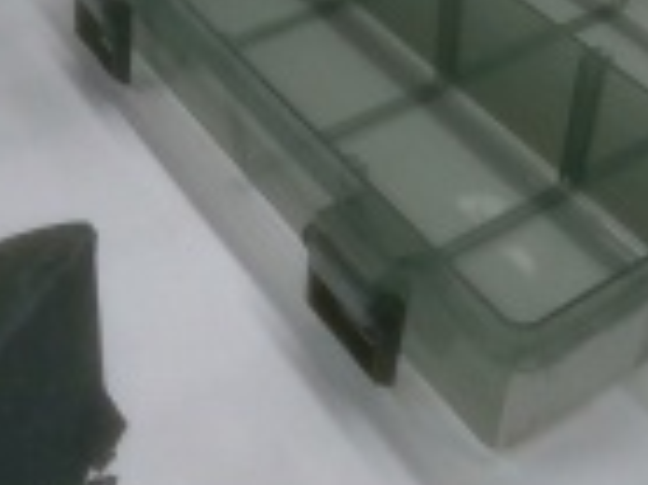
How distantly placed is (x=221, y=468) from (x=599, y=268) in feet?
0.307

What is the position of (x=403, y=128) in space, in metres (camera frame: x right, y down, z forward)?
(0.020, -0.029, 0.260)

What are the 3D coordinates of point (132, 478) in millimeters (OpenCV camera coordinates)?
(-37, 46, 199)

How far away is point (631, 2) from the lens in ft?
0.939

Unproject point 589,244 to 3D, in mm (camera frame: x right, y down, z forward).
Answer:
(61, 0, 230)

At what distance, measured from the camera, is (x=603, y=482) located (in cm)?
19.4

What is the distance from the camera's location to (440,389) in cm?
19.5

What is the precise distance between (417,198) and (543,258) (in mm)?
34

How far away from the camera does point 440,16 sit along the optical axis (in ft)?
0.838

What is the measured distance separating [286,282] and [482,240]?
0.046m

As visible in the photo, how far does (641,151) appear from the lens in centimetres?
21.3

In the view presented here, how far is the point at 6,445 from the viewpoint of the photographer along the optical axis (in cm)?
7.9

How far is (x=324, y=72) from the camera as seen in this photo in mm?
276

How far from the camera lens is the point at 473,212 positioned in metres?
0.239

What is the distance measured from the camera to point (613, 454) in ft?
0.650
